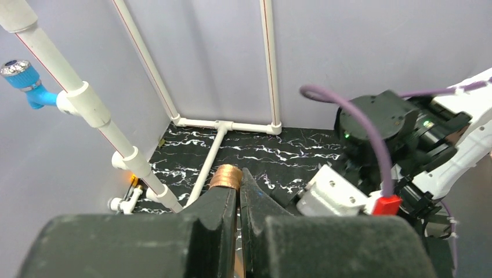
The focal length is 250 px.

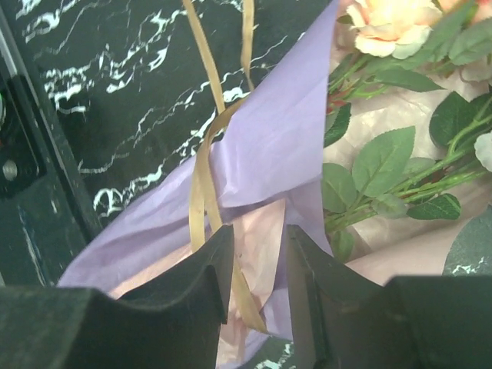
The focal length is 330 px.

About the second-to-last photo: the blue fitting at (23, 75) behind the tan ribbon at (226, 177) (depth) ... 22.9 centimeters.
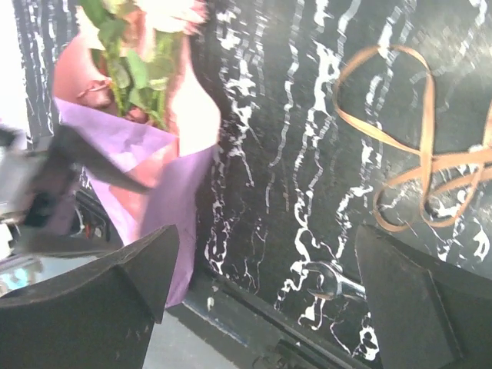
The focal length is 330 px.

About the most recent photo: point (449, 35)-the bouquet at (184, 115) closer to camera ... Point (449, 35).
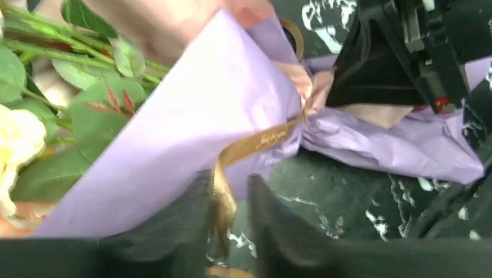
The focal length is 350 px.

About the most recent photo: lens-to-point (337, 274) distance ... 3.2 centimeters.
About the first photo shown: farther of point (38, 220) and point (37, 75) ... Point (38, 220).
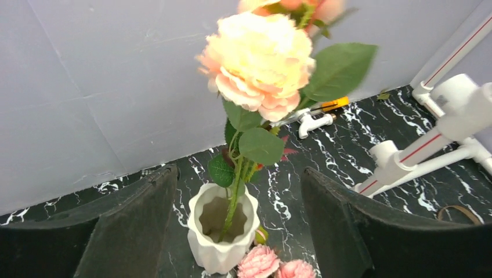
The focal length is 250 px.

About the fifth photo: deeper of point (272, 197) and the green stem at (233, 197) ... Point (272, 197).
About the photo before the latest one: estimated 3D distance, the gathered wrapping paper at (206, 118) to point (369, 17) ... 9.4 centimeters.
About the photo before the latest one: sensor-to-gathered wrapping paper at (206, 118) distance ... 16.6 centimeters.
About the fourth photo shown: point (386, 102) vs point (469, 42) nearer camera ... Point (469, 42).
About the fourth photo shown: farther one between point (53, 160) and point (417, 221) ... Point (417, 221).
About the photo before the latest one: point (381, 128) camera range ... 26.4 centimeters.
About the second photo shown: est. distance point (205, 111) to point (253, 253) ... 16.2 centimeters.
